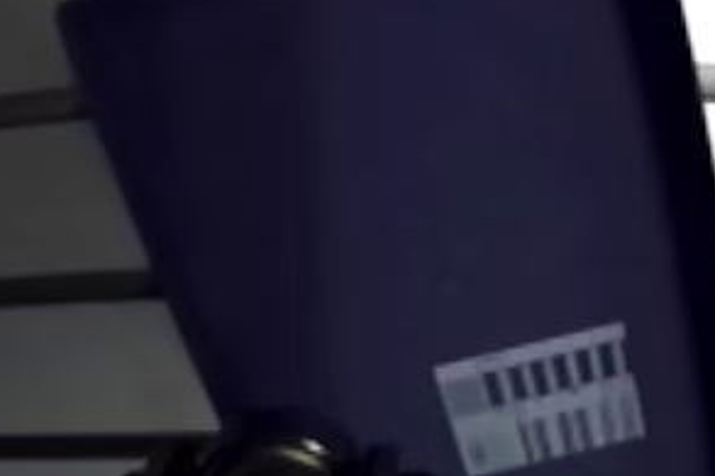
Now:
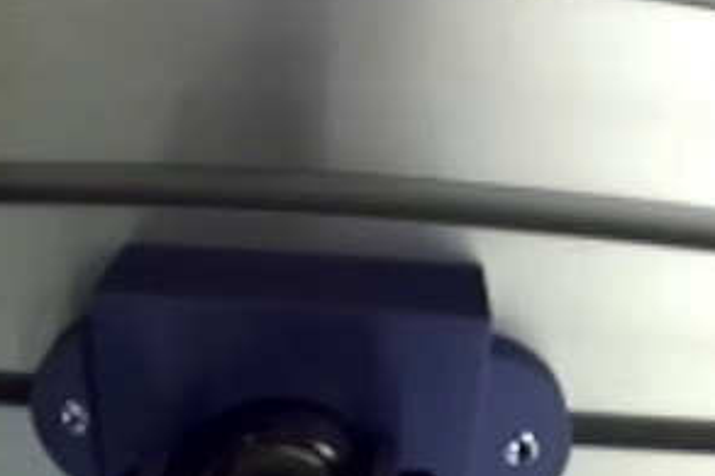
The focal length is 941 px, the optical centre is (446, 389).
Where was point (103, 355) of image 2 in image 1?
out of view
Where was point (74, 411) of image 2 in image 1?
out of view
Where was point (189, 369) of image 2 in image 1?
out of view
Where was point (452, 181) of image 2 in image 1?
out of view
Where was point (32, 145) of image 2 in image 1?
out of view
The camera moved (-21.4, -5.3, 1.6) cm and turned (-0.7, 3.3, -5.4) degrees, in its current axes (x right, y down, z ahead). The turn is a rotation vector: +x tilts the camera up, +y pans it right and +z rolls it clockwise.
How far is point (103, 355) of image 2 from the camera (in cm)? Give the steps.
Match in image 1: out of view, so can't triangulate
Depth: about 16.9 cm
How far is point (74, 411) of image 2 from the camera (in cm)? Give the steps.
Match in image 1: out of view, so can't triangulate
Depth: about 19.2 cm
